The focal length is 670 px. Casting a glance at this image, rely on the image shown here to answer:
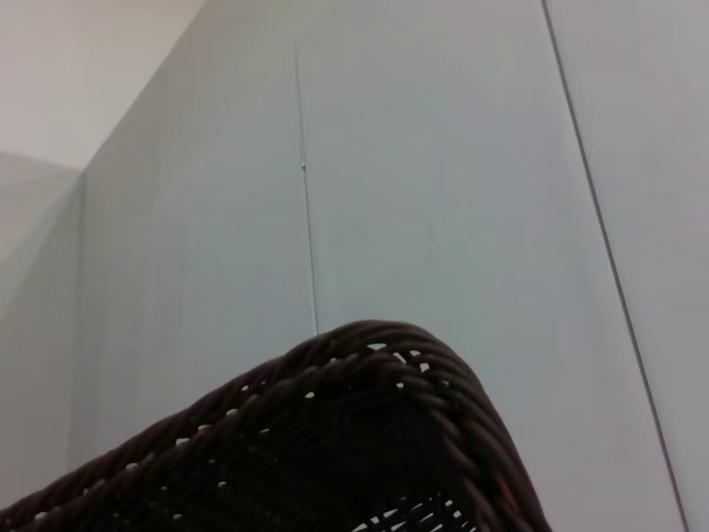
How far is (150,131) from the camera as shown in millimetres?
1390

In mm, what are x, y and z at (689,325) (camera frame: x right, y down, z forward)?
(240, 42, 497)

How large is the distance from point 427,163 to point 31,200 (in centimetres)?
112.4

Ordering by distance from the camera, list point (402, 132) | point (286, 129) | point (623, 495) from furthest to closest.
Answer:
point (286, 129)
point (402, 132)
point (623, 495)

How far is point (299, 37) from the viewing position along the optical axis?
100.2 centimetres

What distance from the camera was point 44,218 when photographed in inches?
60.69

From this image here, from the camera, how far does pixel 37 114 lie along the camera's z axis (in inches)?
56.77

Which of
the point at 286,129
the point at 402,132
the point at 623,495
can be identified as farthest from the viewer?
the point at 286,129

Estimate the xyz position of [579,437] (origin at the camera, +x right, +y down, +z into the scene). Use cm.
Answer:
(17.3, 13.5, 53.8)

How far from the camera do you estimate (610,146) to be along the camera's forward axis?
571 mm

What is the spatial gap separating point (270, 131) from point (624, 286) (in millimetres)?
625

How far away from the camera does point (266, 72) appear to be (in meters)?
1.059

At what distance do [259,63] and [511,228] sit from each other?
0.616 m

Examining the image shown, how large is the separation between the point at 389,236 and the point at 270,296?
0.235m

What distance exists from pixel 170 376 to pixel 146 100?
66.1cm

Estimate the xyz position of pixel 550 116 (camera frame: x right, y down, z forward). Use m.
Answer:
(0.174, -0.139, 0.623)

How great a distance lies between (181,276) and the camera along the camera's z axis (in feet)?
3.740

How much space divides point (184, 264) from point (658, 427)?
32.74 inches

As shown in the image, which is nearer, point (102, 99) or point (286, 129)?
point (286, 129)

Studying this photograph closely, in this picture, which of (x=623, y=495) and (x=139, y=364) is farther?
(x=139, y=364)

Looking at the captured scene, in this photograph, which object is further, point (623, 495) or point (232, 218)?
point (232, 218)

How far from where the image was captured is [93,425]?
50.61 inches

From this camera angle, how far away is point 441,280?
68.2 cm
